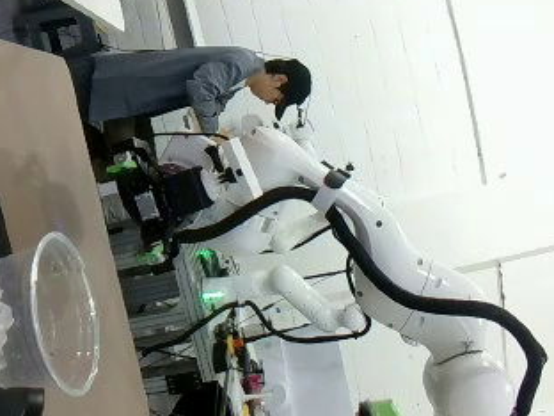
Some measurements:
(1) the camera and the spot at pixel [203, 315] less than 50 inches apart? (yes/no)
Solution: No.
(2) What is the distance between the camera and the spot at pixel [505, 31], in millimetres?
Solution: 3888
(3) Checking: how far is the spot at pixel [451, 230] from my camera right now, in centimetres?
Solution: 411.5
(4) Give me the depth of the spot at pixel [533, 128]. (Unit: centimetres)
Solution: 397.6
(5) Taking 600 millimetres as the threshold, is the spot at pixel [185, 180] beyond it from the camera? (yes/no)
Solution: Yes.
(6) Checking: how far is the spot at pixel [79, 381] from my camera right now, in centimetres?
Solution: 34.6
